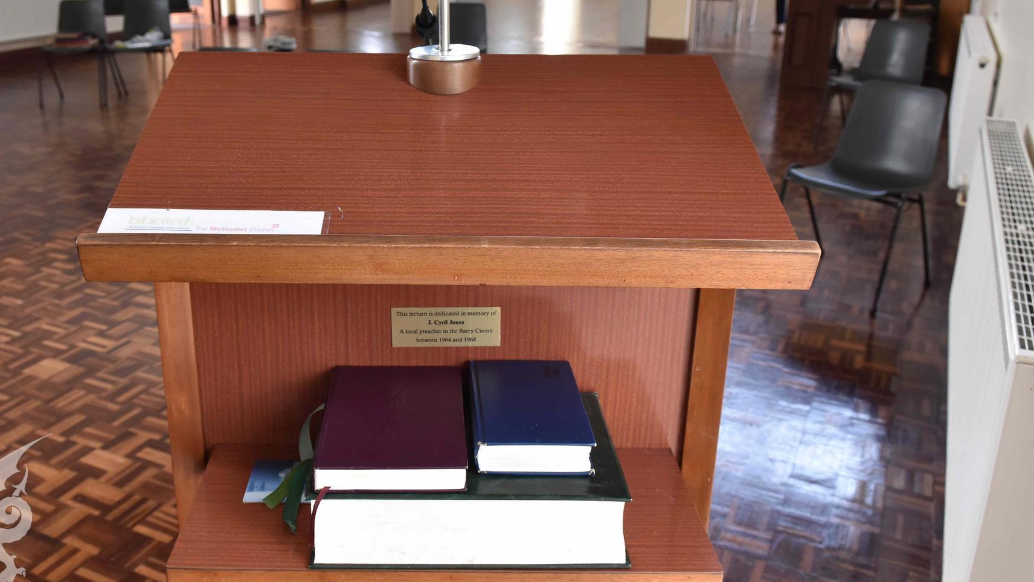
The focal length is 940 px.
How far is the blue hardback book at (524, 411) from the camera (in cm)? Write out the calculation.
Opposite edges: (471, 421), (589, 421)
True size ≈ 14.8 cm
Apparent size = 589 - 471 = 118 px
Depth = focal length × true size / apparent size = 940 × 14.8 / 118 = 117.9 cm
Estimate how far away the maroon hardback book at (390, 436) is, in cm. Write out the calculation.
Opposite edges: (317, 438), (466, 438)
True size ≈ 18.6 cm
Apparent size = 466 - 317 = 149 px
Depth = focal length × true size / apparent size = 940 × 18.6 / 149 = 117.3 cm
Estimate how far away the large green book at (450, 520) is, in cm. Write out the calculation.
Opposite edges: (322, 500), (631, 500)
True size ≈ 36.7 cm
Apparent size = 631 - 322 = 309 px
Depth = focal length × true size / apparent size = 940 × 36.7 / 309 = 111.6 cm
